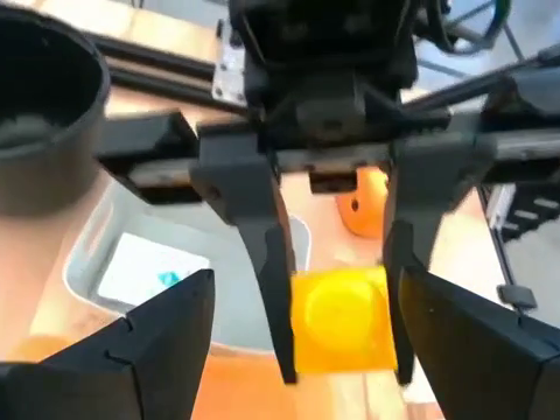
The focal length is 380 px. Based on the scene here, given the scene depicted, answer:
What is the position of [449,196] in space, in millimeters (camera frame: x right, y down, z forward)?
(57, -4, 128)

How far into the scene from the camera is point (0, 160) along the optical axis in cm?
26.4

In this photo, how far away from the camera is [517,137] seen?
14.0 centimetres

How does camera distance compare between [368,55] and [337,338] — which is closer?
[337,338]

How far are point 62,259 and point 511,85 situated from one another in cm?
38.8

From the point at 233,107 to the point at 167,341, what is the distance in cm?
48.8

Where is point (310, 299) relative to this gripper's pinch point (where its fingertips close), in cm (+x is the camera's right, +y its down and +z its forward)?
(0.2, 0.7, 0.4)

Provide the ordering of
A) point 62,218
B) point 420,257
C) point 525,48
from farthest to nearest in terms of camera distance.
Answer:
1. point 525,48
2. point 62,218
3. point 420,257

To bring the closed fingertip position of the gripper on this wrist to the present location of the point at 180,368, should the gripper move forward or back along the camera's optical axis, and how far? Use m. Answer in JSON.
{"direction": "back", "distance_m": 0.032}

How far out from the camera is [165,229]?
1.349 ft

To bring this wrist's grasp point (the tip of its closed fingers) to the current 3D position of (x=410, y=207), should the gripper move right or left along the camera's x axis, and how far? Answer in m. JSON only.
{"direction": "right", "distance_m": 0.037}

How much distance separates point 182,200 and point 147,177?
0.027 m

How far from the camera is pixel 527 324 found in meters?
0.069

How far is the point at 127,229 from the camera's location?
389mm

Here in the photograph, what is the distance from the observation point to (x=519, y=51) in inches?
112.59

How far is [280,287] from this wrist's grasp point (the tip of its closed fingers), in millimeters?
21

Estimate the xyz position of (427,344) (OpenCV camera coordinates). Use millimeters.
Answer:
(35, 32, 90)

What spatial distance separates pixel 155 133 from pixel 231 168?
0.031 metres

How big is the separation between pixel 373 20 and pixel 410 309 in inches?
3.52

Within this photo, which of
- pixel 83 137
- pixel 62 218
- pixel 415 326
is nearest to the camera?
pixel 415 326

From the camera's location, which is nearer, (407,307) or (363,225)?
(407,307)

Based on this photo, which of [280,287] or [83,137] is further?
[83,137]

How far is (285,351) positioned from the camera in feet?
0.410

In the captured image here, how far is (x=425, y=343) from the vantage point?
91 mm

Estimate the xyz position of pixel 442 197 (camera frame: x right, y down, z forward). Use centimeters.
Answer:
(5.5, -0.4, 12.9)

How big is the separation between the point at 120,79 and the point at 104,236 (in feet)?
0.819

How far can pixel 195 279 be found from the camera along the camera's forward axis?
0.314ft
